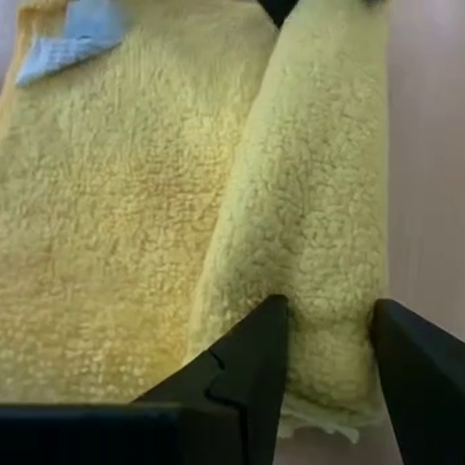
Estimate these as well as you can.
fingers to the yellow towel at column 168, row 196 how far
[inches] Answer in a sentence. That's about 2.4 inches.
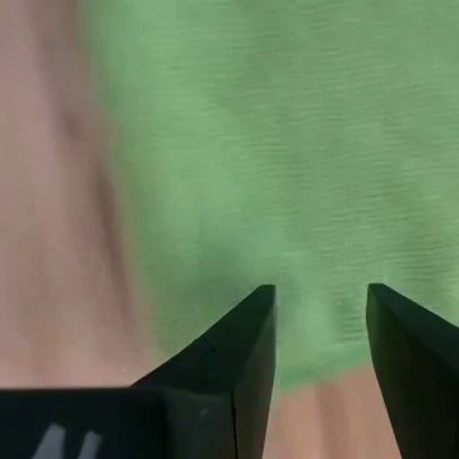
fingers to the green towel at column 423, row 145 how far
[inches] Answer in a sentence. That's about 2.0 inches.
